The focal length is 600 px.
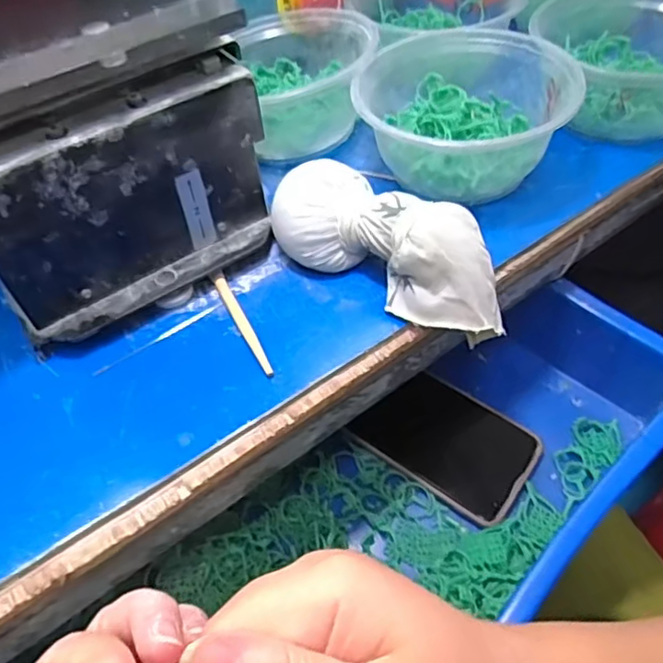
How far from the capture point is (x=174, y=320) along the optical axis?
0.345m

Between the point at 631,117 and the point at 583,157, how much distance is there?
3.7cm

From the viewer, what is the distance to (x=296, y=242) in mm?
340

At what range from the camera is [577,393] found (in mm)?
446

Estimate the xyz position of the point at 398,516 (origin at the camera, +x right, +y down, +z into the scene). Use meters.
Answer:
(0.044, 0.123, 0.402)

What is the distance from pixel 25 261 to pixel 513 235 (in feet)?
0.894

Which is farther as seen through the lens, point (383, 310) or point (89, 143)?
point (383, 310)

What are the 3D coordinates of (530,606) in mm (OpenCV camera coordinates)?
(102, 141, 310)

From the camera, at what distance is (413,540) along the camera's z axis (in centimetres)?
39.1

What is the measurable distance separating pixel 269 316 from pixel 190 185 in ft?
0.273

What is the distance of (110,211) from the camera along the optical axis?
1.011ft

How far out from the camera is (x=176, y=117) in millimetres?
293

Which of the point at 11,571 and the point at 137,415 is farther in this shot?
the point at 137,415

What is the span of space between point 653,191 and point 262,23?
1.027 feet

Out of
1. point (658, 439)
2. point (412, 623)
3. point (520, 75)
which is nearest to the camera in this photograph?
point (412, 623)

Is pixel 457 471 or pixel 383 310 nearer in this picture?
pixel 383 310

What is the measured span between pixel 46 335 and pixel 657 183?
403mm

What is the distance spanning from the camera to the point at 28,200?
27.6cm

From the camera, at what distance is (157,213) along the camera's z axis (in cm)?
32.8

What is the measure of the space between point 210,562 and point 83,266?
0.194m

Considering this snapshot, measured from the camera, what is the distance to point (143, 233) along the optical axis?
33.1cm

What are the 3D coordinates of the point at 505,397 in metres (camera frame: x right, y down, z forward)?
(0.130, 0.049, 0.453)

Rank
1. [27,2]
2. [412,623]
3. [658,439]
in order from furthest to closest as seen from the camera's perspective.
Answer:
1. [658,439]
2. [27,2]
3. [412,623]
